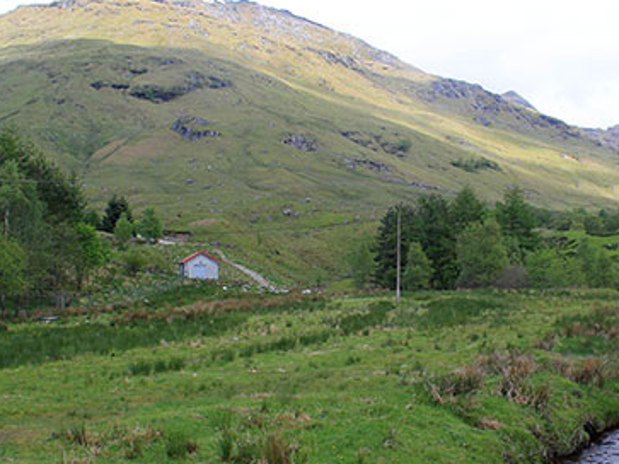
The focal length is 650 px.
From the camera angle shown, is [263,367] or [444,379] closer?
[444,379]

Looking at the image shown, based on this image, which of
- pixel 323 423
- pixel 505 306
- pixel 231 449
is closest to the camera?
pixel 231 449

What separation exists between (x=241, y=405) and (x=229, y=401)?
3.06ft

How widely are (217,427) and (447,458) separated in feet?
17.9

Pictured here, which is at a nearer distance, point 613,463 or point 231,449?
point 231,449

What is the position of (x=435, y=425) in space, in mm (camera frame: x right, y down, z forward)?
(3374, 5170, 16811)

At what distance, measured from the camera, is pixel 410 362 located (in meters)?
26.6

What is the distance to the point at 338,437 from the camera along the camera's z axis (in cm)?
1490

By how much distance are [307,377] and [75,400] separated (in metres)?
7.79

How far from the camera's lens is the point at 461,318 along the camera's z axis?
4547 cm

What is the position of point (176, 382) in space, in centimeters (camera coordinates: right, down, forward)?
(-458, 533, 2336)

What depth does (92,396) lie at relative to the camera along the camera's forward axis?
21.2m

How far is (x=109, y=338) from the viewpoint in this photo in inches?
1408

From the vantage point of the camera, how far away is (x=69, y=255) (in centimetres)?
7001

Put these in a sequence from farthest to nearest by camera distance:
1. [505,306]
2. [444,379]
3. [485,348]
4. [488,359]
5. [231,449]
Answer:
[505,306]
[485,348]
[488,359]
[444,379]
[231,449]

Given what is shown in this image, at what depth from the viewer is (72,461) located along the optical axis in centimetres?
1210

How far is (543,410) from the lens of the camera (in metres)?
19.8

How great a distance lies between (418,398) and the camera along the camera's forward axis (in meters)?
19.2

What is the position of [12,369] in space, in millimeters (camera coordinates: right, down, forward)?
(-11796, 5576, 27673)

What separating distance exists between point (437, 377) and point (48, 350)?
19.3 metres

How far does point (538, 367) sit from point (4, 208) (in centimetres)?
5211

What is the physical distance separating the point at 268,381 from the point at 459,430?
8.57 m
